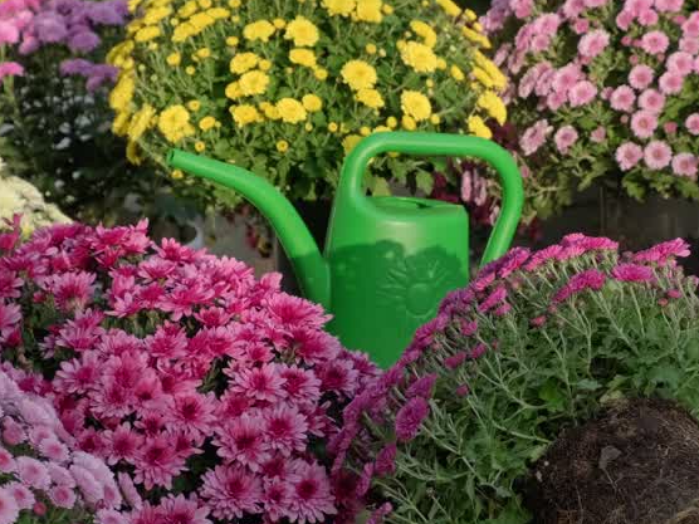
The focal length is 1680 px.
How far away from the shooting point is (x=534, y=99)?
105 inches

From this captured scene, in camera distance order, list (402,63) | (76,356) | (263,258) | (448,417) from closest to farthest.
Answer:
1. (448,417)
2. (76,356)
3. (402,63)
4. (263,258)

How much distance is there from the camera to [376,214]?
2.04 metres

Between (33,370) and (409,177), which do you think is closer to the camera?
(33,370)

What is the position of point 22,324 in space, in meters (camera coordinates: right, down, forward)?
(-0.35, 0.07, 1.86)

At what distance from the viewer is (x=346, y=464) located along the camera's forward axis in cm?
169

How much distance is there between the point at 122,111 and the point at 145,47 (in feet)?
0.36

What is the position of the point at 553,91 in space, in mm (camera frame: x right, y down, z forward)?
(311, -261, 2557)

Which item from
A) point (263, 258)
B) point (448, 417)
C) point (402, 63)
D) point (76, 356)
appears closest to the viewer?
point (448, 417)

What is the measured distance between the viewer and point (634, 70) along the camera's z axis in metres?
2.51

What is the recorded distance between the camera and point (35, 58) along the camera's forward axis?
317cm

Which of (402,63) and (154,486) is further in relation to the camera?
(402,63)

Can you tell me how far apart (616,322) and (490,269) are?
0.70ft

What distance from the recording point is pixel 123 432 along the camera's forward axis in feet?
5.57

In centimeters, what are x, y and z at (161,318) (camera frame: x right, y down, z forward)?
(-20, 6, 182)

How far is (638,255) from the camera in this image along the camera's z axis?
67.1 inches

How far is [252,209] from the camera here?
255 centimetres

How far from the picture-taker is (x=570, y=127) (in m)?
2.54

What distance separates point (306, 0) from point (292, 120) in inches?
9.1

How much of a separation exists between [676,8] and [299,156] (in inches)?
24.1

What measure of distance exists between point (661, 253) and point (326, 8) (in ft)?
3.13

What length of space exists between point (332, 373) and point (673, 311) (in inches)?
15.7

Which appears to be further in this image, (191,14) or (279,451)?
(191,14)
